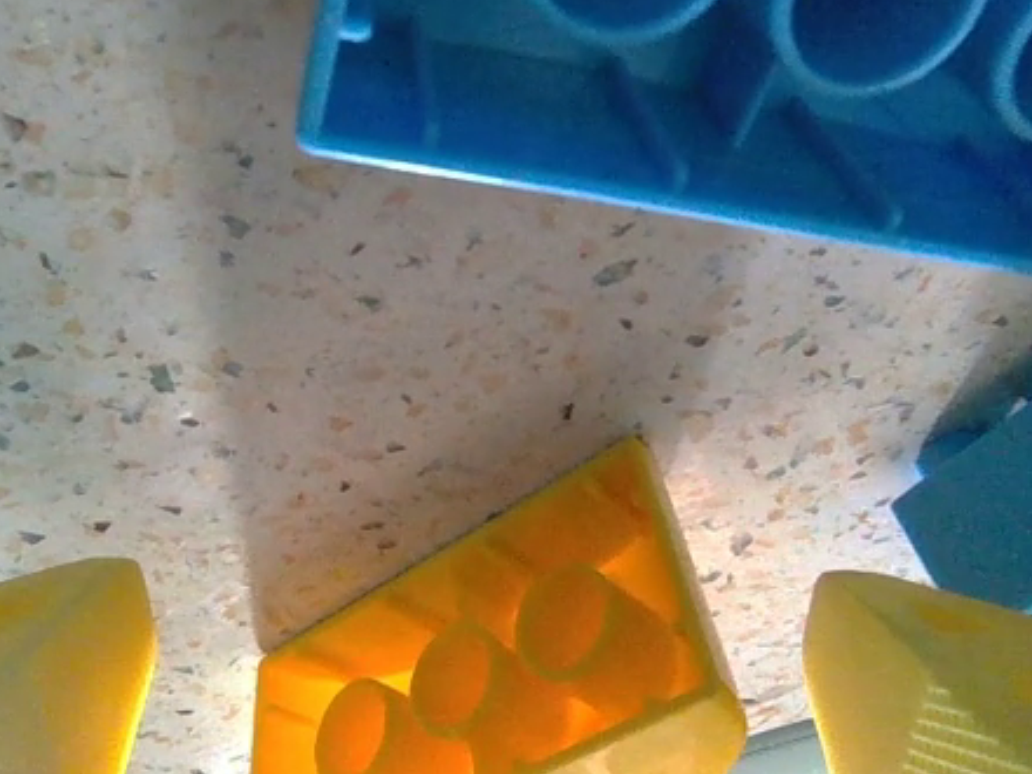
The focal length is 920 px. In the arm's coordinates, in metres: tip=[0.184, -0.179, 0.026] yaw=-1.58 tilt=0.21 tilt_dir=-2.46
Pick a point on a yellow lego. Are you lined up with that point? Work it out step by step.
Yellow lego: pixel (528, 690)
Going straight down, the gripper lands at: (456, 477)
Gap right in the image: about 0.005 m
Gap up in the image: about -0.009 m
Image right, in the arm's axes = (cos(yaw), sin(yaw)) = (cos(-1.58), sin(-1.58)) = (-0.009, -1.000)
Image up, in the arm's axes = (-sin(yaw), cos(yaw)) = (1.000, -0.009)
Move = gap right * image right + gap up * image up = 0.005 * (-0.009, -1.000) + (-0.009) * (1.000, -0.009) = (-0.009, -0.005) m
New position = tip + move = (0.184, -0.179) + (-0.009, -0.005) = (0.175, -0.184) m
Distance to move = sqrt((-0.009)^2 + (-0.005)^2) = 0.010 m
Lined up (within 0.02 m)? 0.010 < 0.02, so yes
